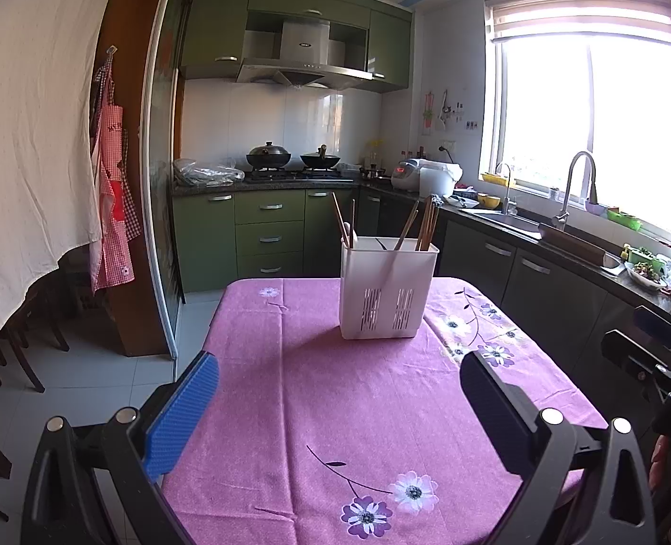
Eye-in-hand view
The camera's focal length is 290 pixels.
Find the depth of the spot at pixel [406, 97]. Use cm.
205.6 cm.
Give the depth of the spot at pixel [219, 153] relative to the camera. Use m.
2.015 m.
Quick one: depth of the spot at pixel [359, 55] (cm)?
184.7 cm.
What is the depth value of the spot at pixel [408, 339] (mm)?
478 mm.
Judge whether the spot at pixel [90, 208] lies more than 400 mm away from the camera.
Yes.
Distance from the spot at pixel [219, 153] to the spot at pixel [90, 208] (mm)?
1351 mm.
